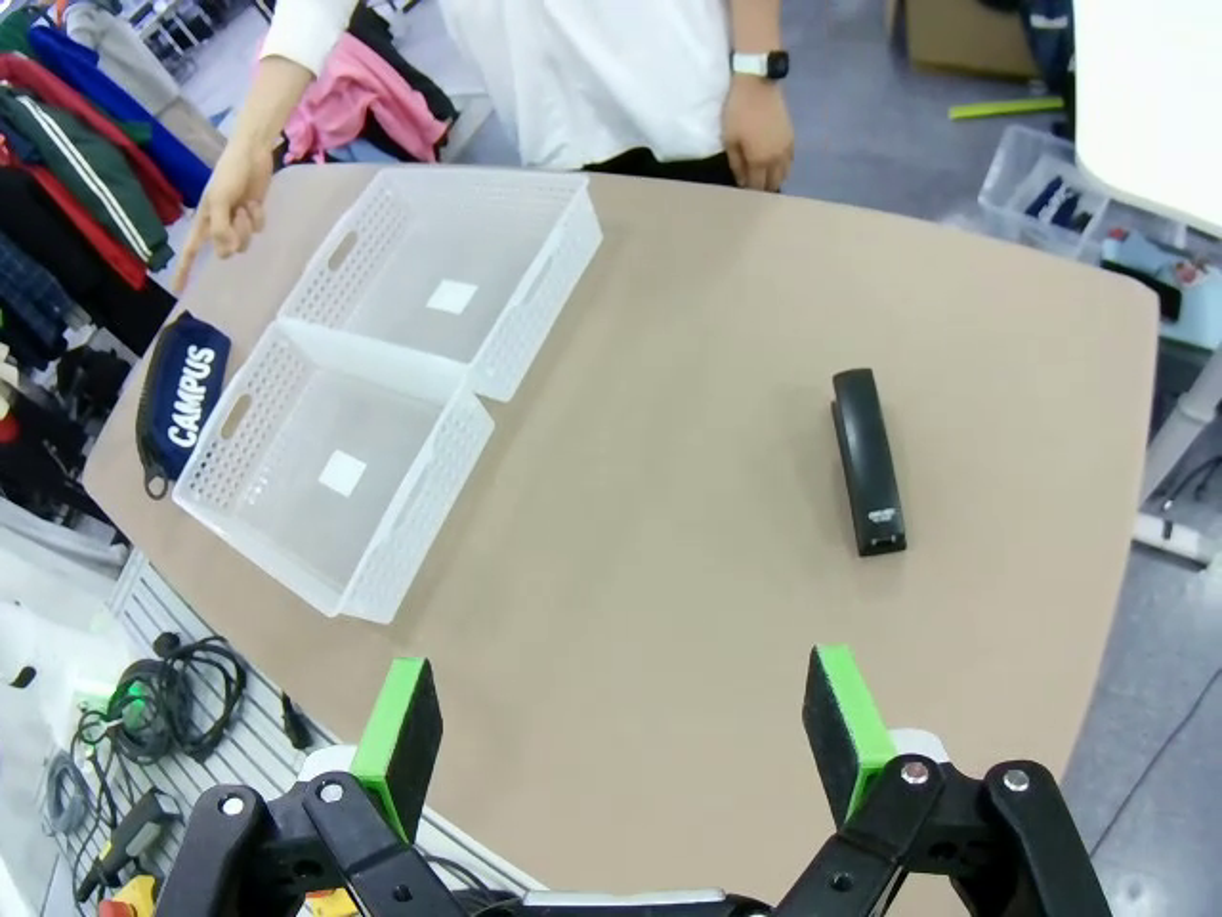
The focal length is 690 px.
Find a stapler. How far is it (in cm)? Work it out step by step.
Location: (871, 465)
Edge pixels: (850, 369), (884, 553)
Apparent span = √((884 - 850)² + (553 - 369)²) = 187 px
True span ≈ 12.2 cm
Depth = focal length · true span / apparent span = 690 · 12.2 / 187 = 45.0 cm
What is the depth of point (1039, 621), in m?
0.380
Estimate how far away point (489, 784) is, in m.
0.457
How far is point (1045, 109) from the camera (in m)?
1.617
